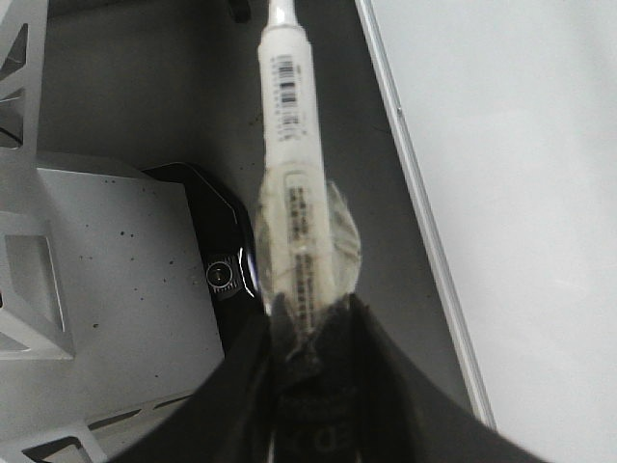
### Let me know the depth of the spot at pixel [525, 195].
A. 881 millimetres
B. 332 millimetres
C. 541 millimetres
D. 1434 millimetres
B.

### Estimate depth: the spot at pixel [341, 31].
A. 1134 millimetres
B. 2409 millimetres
A.

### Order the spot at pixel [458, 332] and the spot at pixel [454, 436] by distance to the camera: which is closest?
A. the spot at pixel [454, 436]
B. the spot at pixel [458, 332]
A.

